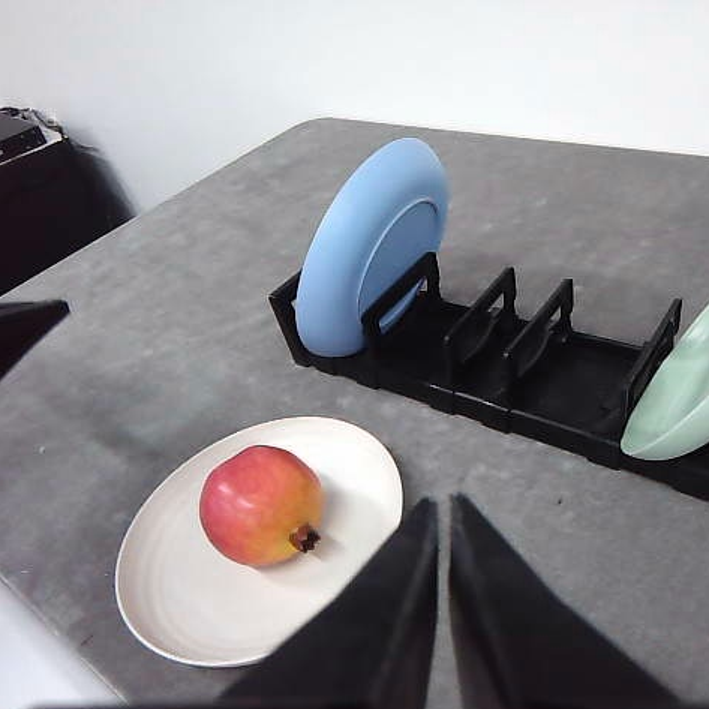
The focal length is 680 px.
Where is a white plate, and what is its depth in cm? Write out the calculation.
Pixel: (207, 610)
Endpoints: (144, 643), (358, 429)
Span in the image = √((358 − 144)² + (643 − 429)²) = 303 px
Actual span ≈ 20.0 cm
Distance = focal length × actual span ÷ span in the image = 680 × 20.0 ÷ 303 = 44.9 cm
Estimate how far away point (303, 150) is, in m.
1.056
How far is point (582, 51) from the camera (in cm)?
82.3
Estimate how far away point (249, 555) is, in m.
0.439
